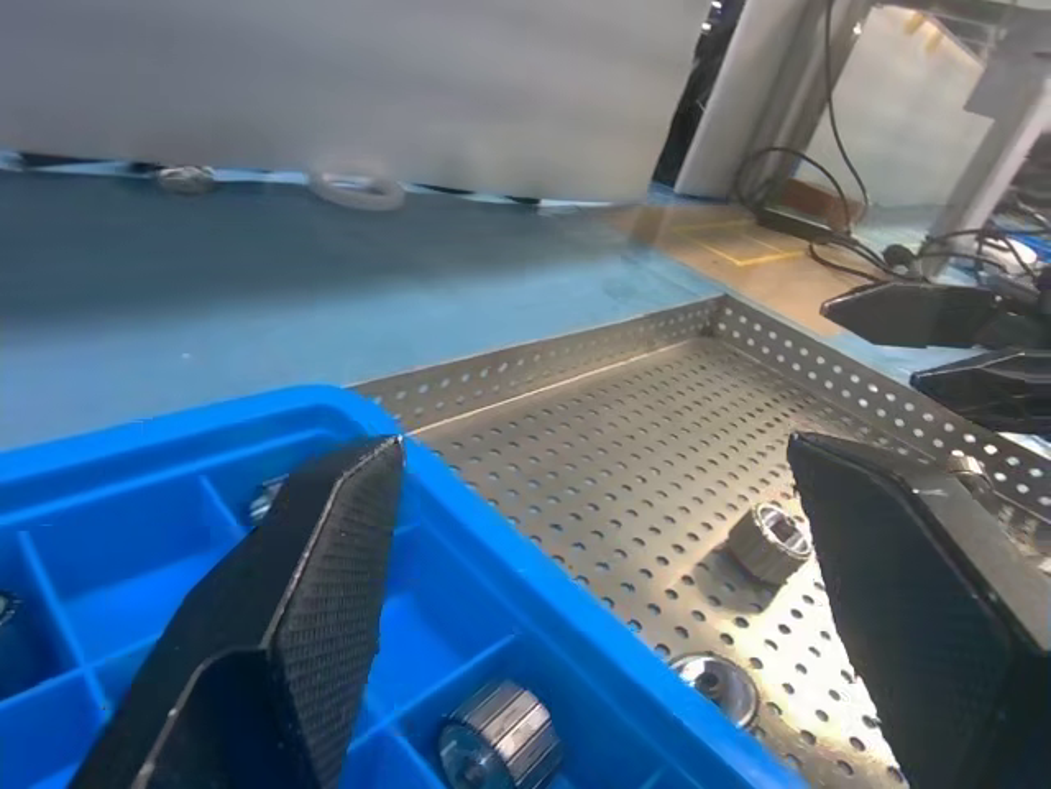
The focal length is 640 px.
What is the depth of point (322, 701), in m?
0.069
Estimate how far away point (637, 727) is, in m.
0.174
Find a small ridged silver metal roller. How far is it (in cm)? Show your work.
Location: (498, 743)
Edges: (440, 734), (555, 734)
Apparent size = 555 - 440 = 115 px
Physical size ≈ 3.2 cm
Depth = focal length × physical size / apparent size = 640 × 3.2 / 115 = 17.8 cm
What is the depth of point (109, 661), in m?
0.159
